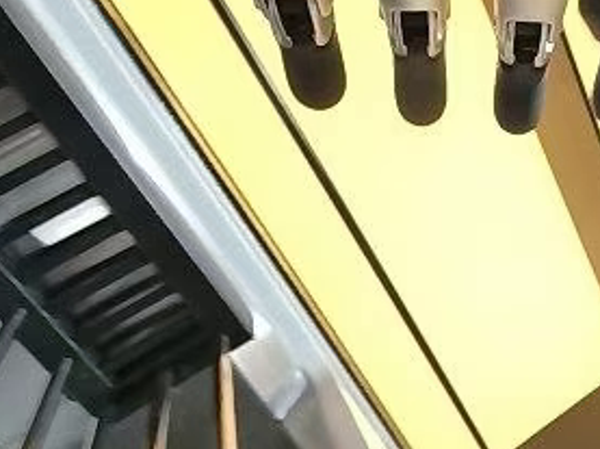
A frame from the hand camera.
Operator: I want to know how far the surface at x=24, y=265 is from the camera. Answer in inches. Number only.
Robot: 20.4
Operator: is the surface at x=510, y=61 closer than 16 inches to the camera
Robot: yes
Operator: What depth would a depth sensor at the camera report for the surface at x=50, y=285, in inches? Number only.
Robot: 20.7
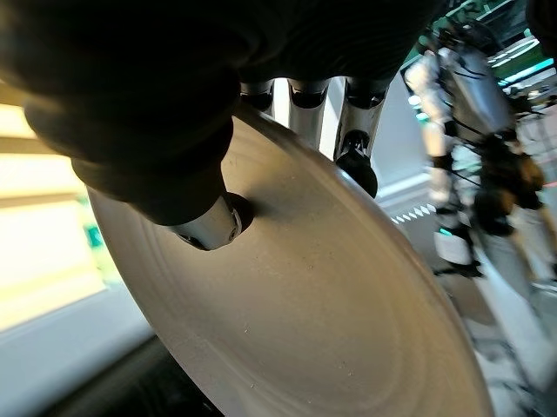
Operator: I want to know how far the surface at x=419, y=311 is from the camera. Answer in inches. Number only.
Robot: 4.0
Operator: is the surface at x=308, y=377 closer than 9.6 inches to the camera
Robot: yes
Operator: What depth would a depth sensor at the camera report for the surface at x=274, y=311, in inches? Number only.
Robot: 6.7
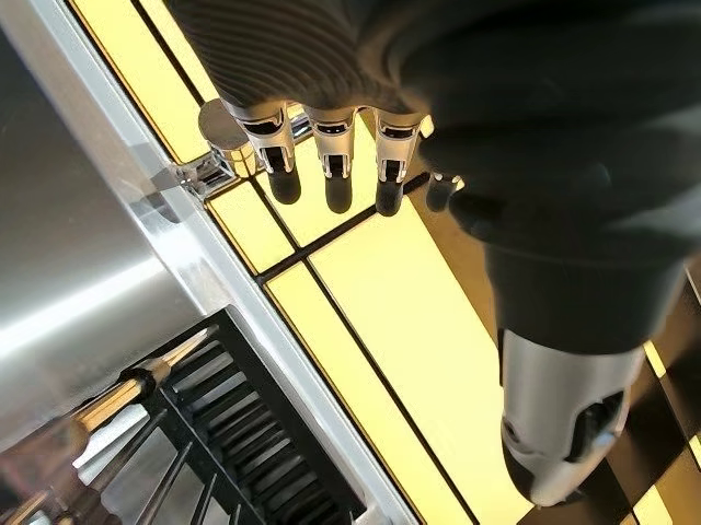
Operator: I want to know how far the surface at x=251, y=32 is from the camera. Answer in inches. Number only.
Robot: 2.6
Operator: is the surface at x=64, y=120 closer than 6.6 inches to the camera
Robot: no
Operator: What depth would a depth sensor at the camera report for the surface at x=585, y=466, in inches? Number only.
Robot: 3.1
